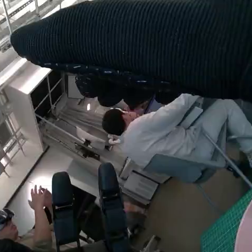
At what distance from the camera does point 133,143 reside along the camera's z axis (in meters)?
1.388

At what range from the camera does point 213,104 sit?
1.491 m

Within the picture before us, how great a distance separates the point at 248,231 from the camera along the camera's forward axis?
11.96 inches

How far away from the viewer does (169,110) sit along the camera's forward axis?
1.321 m

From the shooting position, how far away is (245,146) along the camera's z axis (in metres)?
1.428

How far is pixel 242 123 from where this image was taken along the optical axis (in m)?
1.421
